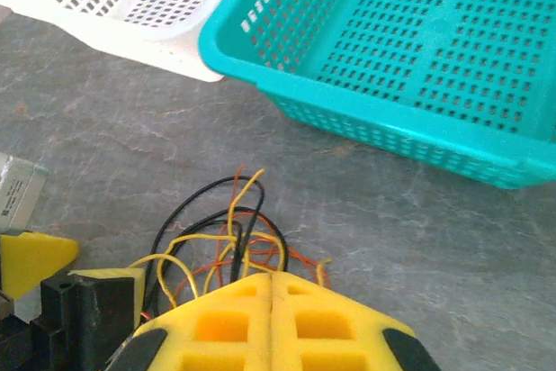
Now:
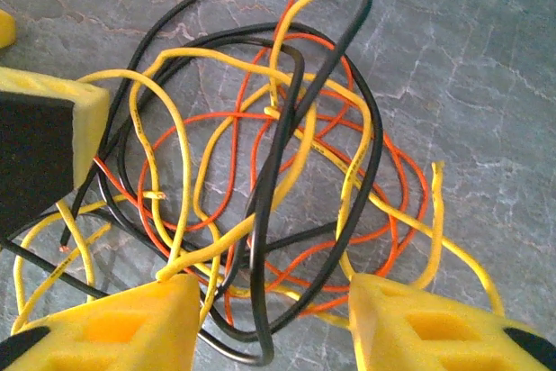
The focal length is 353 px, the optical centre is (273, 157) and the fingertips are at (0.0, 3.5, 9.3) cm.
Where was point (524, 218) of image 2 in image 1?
[379, 275]
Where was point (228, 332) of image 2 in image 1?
out of view
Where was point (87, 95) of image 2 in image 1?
[137, 273]
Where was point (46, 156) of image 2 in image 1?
[126, 308]
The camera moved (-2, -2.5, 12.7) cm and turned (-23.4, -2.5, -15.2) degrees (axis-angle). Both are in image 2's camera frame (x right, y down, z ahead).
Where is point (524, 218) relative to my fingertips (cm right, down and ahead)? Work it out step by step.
Same point in image 1: (379, 275)
Lens distortion: small
Corrected for the turn = (379, 275) rotated by (23.4, 2.5, 15.2) degrees = (374, 153)
Disparity in x = 374 - 524 = -150 px
Pixels from centre = 374 - 273 = 101 px
Depth = (focal length * move right - pixels from centre * move ahead) / disparity = (353 * (-2) - 101 * 12.7) / (-150) = (-706 - 1282.7) / (-150) = -1988.7 / (-150) = 13.3 cm
Right of the camera = (x - centre x) * depth / focal length = (524 - 273) * 13.3 / 353 = 9.5 cm
Down from the camera = (y - centre y) * depth / focal length = (218 - 157) * 13.3 / 353 = 2.3 cm
Offset = (right, down, depth) - fingertips = (9.5, 2.3, 13.3) - (0.0, 3.5, 9.3) = (9.5, -1.2, 4.0) cm
Would closing now pinch that exact spot? no
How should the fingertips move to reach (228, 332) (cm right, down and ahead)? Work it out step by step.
Same point in image 1: out of view, so can't triangulate
Estimated depth ~ 13.1 cm
Right of the camera = (x - centre x) * depth / focal length = (228 - 273) * 13.1 / 353 = -1.7 cm
Down from the camera = (y - centre y) * depth / focal length = (332 - 157) * 13.1 / 353 = 6.5 cm
Offset = (right, down, depth) - fingertips = (-1.7, 6.5, 13.1) - (0.0, 3.5, 9.3) = (-1.7, 3.0, 3.8) cm
Would closing now pinch that exact spot? no
